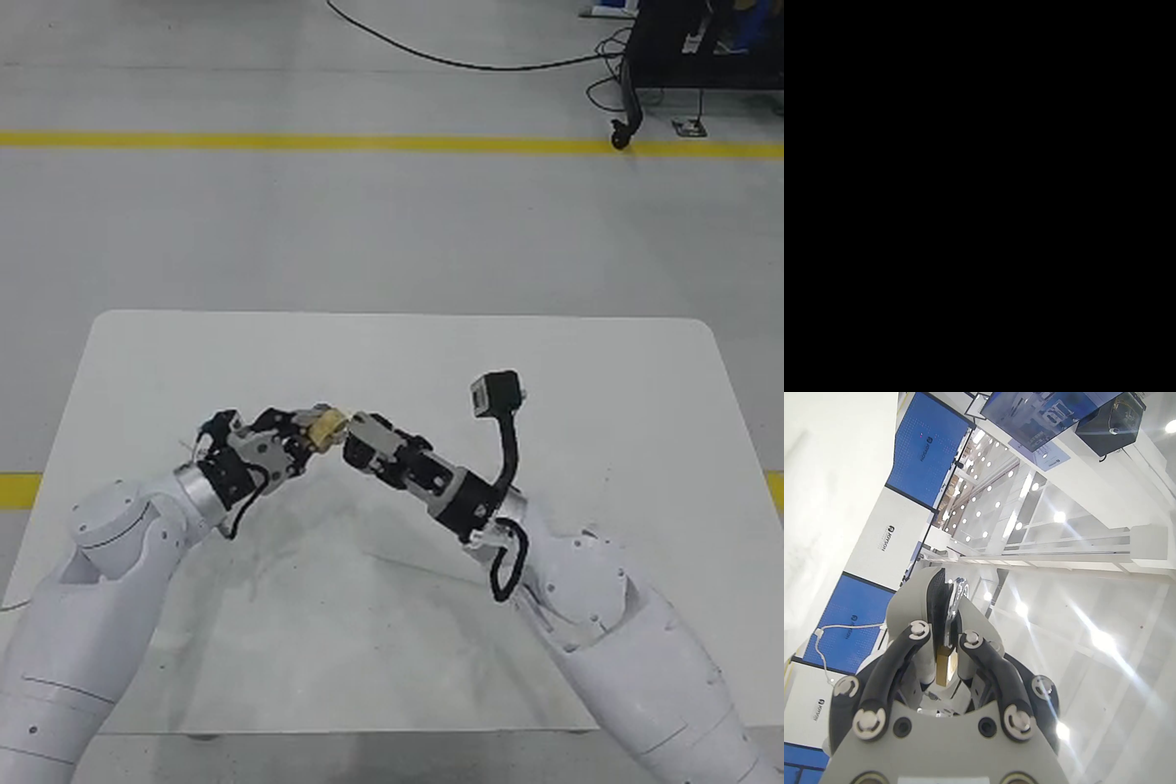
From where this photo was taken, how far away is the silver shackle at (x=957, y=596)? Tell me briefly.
Roughly 0.4 feet.
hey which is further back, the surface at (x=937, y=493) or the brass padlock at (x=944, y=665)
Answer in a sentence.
That's the surface at (x=937, y=493).
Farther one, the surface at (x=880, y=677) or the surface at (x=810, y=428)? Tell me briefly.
The surface at (x=810, y=428), by depth.
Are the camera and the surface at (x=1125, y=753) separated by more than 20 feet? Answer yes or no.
No
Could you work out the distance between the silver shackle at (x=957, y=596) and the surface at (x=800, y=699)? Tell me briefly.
Looks like 14.5 feet.
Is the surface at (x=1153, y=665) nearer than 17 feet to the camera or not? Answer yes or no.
Yes
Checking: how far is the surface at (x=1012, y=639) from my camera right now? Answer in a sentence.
It's roughly 16.6 feet from the lens.
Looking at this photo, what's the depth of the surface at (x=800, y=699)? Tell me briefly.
Close to 9.2 feet.
